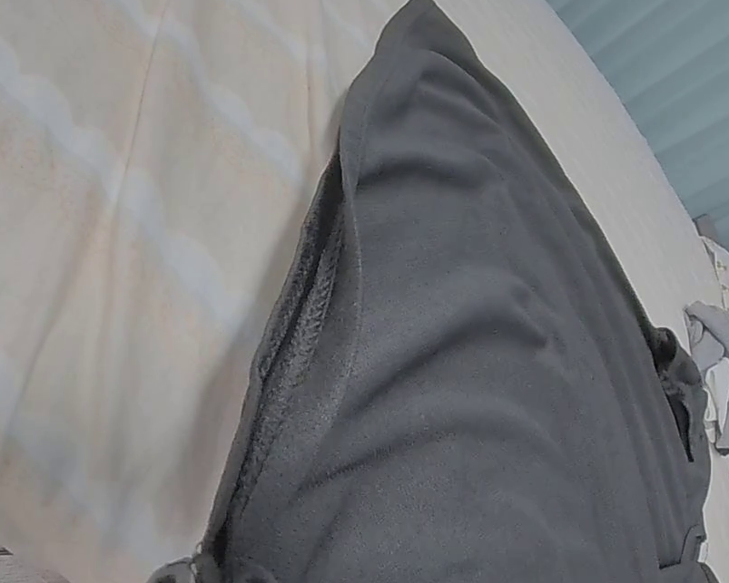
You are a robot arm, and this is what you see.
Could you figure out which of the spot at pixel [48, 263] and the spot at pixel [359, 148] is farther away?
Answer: the spot at pixel [359, 148]
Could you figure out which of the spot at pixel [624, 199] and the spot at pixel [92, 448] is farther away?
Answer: the spot at pixel [624, 199]
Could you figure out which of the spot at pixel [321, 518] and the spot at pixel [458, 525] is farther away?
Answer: the spot at pixel [458, 525]
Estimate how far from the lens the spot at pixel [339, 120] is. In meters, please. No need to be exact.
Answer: 0.23 meters
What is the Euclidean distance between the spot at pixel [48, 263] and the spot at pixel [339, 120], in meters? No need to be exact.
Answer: 0.16 meters
